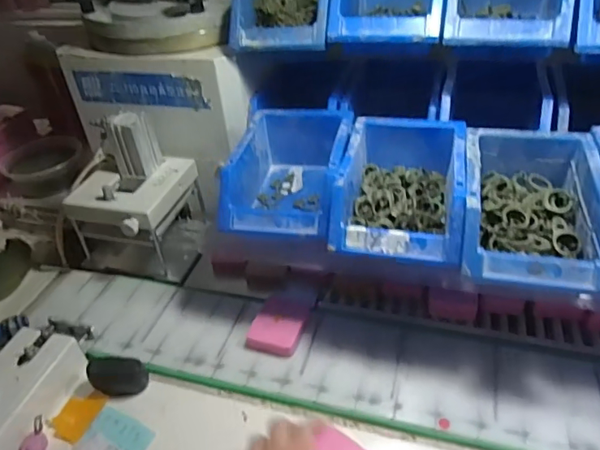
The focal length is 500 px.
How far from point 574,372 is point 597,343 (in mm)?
62

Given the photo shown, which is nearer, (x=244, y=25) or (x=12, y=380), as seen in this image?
(x=12, y=380)

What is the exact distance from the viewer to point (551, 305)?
0.555 meters

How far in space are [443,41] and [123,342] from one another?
0.487m

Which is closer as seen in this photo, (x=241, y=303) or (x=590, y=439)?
(x=590, y=439)

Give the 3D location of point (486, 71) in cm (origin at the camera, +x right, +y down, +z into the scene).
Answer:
(25.5, -21.1, 67.4)

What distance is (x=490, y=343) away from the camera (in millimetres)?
534

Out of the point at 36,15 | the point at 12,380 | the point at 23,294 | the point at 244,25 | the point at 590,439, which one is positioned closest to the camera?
the point at 590,439

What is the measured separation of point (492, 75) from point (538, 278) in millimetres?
362

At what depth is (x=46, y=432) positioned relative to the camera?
0.495 metres

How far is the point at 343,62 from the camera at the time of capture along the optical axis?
718 mm

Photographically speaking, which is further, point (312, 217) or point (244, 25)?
point (244, 25)

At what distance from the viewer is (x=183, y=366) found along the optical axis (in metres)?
0.541

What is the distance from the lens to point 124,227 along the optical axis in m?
0.593

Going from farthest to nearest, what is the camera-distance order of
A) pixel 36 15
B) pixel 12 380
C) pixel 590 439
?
pixel 36 15, pixel 12 380, pixel 590 439

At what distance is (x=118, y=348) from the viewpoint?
566 mm

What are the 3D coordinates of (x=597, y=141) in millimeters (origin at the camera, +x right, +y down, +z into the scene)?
(299, -84, 500)

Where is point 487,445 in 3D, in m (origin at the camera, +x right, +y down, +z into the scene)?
(0.168, 0.197, 0.451)

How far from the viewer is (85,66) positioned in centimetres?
66.4

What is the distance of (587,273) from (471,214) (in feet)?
0.338

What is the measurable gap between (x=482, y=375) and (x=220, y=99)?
1.461 feet

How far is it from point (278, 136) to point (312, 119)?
56 millimetres

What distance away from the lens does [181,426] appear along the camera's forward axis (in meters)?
0.494
